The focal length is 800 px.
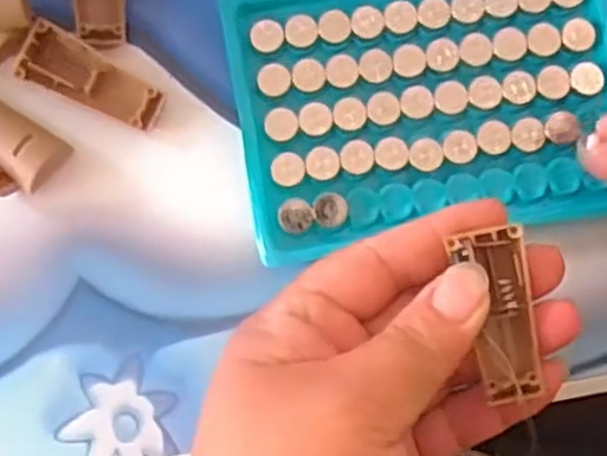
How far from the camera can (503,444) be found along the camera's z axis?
0.38 m

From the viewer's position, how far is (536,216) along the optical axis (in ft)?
0.91

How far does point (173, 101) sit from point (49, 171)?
0.158 ft

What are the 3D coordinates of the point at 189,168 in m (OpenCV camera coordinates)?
(-0.039, -0.020, 0.272)

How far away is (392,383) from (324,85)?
0.371 feet

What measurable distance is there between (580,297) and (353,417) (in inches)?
4.66

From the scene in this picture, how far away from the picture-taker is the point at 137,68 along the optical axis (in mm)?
274

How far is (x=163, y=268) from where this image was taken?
269 millimetres

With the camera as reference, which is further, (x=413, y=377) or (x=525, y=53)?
(x=525, y=53)

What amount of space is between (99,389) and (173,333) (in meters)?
0.03

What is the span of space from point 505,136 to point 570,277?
0.176ft

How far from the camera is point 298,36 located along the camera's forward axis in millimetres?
275

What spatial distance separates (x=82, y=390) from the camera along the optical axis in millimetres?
260

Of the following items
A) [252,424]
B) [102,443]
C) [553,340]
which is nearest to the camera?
[252,424]

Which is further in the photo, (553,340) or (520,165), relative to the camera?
(520,165)

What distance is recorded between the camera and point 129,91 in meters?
0.27

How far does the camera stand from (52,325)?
264 millimetres

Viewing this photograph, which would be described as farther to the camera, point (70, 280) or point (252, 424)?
point (70, 280)

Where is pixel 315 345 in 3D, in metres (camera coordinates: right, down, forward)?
(0.003, 0.032, 0.219)

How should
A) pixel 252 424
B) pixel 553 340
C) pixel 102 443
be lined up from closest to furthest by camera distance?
pixel 252 424 → pixel 553 340 → pixel 102 443

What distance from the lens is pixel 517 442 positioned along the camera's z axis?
0.38 meters

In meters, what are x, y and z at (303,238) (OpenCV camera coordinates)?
(0.000, 0.004, 0.265)

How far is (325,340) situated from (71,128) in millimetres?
119
